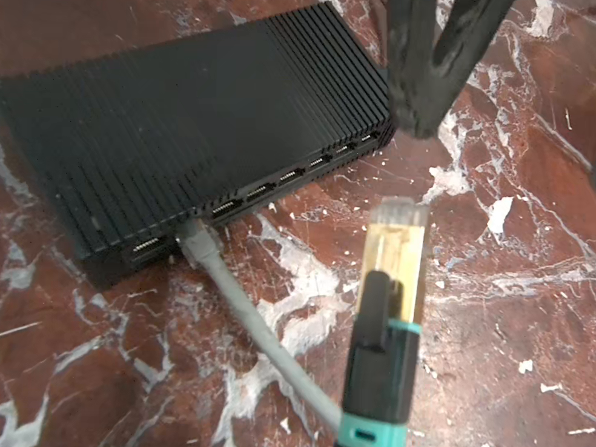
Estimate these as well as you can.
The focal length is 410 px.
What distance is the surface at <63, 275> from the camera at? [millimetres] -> 155 millimetres
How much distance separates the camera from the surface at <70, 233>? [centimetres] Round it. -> 13 centimetres
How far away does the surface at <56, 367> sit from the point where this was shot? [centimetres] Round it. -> 14 centimetres
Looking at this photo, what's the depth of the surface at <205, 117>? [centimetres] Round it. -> 16 centimetres
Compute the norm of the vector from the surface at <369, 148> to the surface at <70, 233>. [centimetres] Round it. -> 12 centimetres
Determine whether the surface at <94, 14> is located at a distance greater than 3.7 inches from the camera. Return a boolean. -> true
